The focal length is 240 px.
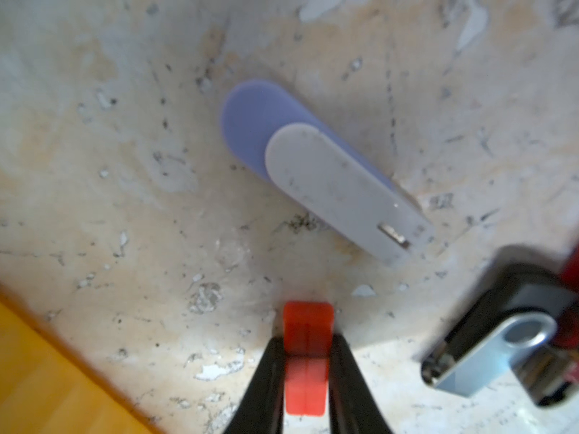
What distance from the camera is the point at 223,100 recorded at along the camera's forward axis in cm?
5.7

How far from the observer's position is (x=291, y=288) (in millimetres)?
80

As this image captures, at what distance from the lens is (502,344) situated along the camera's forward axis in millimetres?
75

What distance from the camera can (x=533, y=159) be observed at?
2.33 inches

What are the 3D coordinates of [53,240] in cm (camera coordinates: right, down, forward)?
(-7.3, 0.7, 7.7)

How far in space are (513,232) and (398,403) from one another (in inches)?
3.21

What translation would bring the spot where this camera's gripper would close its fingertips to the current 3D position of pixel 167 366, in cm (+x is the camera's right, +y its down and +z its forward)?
(-5.2, 0.7, 0.4)

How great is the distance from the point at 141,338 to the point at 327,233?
0.080m

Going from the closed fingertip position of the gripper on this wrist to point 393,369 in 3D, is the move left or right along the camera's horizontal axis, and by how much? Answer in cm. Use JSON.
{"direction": "right", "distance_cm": 3.8}

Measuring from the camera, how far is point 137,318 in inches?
3.52

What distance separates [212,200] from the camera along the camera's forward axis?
6.9 centimetres

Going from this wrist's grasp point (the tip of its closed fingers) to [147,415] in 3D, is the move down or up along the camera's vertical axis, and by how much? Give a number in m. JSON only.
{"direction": "down", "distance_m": 0.037}

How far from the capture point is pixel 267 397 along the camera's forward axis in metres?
0.065

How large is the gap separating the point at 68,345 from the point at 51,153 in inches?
2.92

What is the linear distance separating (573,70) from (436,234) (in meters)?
0.044

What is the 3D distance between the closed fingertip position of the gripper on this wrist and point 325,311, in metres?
0.028

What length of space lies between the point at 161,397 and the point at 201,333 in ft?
0.151

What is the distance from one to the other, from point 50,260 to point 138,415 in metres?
0.083

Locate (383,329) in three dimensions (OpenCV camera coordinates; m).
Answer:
(0.033, 0.037, 0.085)

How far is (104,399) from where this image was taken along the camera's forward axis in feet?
0.348

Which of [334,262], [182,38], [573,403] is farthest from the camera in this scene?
[573,403]

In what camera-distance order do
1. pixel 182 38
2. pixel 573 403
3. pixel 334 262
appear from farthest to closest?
pixel 573 403 → pixel 334 262 → pixel 182 38

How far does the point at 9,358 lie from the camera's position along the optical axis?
8.5 centimetres

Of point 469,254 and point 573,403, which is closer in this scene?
point 469,254

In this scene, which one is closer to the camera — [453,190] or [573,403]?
[453,190]

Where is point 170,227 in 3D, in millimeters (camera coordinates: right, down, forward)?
(-35, 3, 73)

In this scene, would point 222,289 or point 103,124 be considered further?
point 222,289
